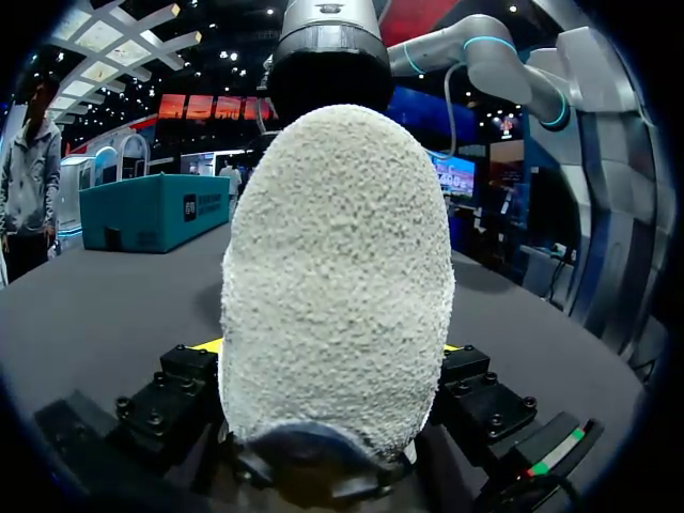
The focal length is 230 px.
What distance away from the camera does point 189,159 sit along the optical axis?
162.90 inches

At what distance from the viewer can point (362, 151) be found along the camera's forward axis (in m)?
0.052

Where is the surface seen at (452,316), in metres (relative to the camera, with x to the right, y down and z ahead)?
(0.122, 0.063, 0.206)

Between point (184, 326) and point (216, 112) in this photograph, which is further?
point (216, 112)

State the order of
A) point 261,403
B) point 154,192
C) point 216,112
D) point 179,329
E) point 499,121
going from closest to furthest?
point 261,403
point 179,329
point 154,192
point 499,121
point 216,112

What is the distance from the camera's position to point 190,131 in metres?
3.921

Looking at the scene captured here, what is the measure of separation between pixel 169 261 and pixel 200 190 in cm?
21.4

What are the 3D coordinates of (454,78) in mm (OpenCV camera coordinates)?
(2423, -3582, 3015)

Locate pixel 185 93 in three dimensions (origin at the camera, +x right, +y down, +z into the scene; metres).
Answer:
(-3.614, -3.932, 3.485)

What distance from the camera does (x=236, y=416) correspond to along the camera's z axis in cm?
4.7

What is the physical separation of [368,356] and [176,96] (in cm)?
643.6

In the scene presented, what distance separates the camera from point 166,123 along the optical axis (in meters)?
3.584

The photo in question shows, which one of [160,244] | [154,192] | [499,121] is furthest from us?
[499,121]

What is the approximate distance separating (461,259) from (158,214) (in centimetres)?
58.9

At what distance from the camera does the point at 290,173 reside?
0.052 meters

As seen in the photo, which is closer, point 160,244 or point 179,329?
point 179,329

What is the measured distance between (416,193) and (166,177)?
16.04 inches

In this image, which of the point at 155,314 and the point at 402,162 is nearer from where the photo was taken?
the point at 402,162

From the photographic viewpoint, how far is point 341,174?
5.2 centimetres

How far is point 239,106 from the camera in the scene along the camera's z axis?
4131 mm

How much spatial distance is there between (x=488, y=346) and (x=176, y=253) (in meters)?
0.455

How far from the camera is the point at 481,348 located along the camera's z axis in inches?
5.97

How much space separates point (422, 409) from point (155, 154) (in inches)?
244.14
